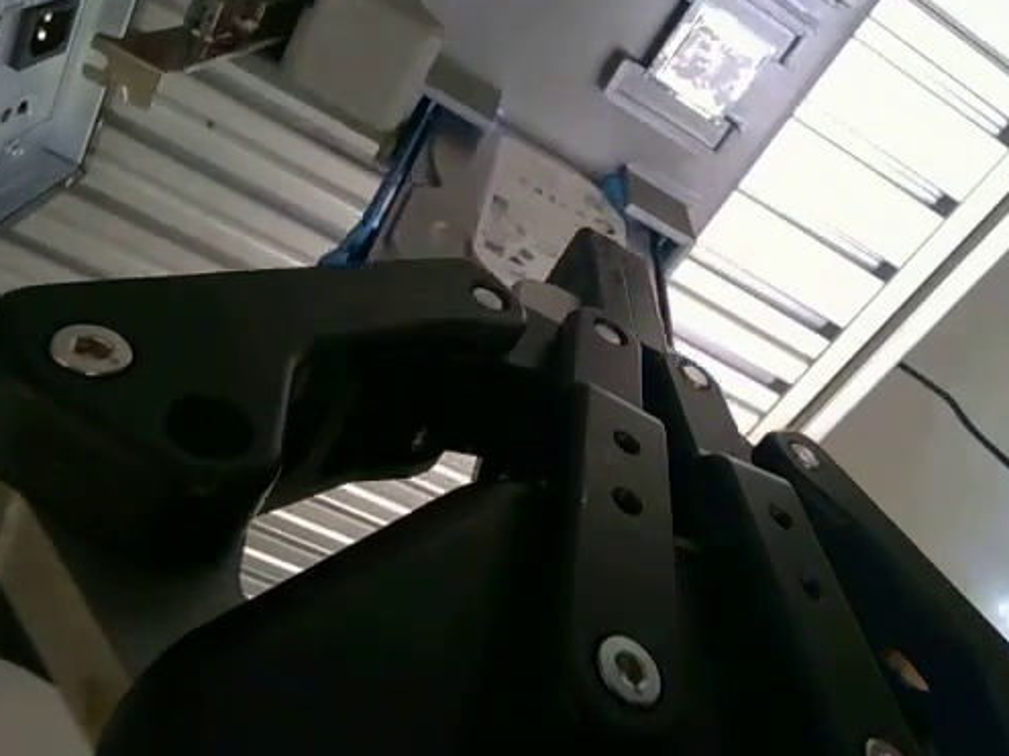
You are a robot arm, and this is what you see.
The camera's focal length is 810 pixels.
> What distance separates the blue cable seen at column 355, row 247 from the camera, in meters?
0.219 m.
